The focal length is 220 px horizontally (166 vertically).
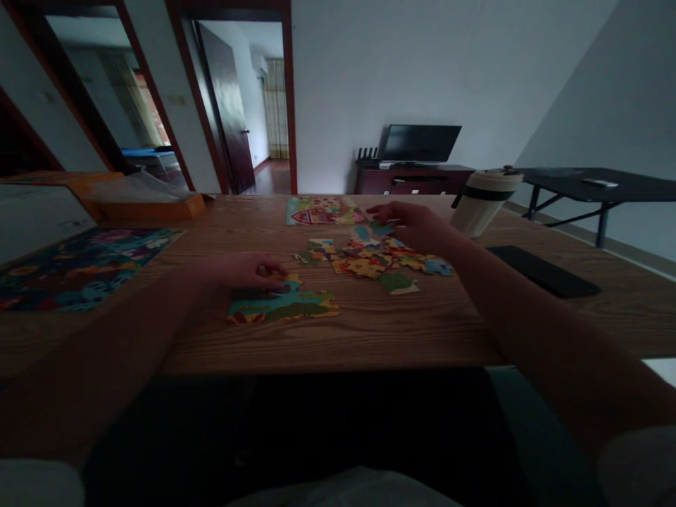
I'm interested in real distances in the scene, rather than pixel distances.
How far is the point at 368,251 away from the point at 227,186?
287.4cm

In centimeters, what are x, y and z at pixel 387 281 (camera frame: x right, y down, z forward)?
(8.4, 6.3, 39.8)

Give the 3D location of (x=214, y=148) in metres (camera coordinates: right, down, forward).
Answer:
(-1.332, -1.498, 2.239)

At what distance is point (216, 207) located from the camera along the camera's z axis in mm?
679

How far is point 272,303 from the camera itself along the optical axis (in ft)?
1.074

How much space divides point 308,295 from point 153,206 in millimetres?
550

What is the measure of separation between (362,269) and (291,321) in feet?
0.585

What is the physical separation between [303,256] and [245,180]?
3197 millimetres

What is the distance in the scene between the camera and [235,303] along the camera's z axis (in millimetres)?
320

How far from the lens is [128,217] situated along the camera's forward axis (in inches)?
21.08

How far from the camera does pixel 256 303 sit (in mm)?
324

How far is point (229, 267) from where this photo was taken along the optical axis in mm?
307

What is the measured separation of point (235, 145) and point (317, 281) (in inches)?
123.58

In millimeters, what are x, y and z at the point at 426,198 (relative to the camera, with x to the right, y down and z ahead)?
(368, -306, 976)

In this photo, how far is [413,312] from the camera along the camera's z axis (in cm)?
33.7

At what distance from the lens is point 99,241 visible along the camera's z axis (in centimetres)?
43.9

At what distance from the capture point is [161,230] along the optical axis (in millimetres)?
510

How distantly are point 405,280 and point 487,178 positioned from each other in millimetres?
334

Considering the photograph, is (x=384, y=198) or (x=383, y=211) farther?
(x=384, y=198)
